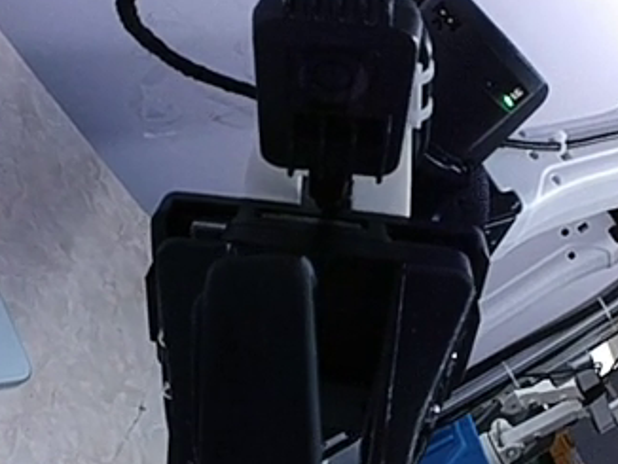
Q1. Quick one: depth of point (507,31)? Tell me briefly.
A1. The camera is 0.656 m from point (507,31).

Q2. What distance separates point (116,326) from the camera? Tell me briefly.
A2. Somewhere near 0.456 m.

Q3. What's the camera's distance to point (239,59)? Tell me briefly.
A3. Its depth is about 0.650 m.

Q4. Please tell me the depth of point (537,339) as seen from the camera. Tell me briefly.
A4. Approximately 0.808 m.

Q5. Give the depth of point (169,36) relative to the camera. Tell me briefly.
A5. About 0.632 m.

Q6. Could you estimate how far point (325,80) is from the camera? Tell me briefly.
A6. I'd estimate 0.144 m.

Q7. Depth to point (467,137), please. Tell me briefly.
A7. The camera is 0.265 m from point (467,137).

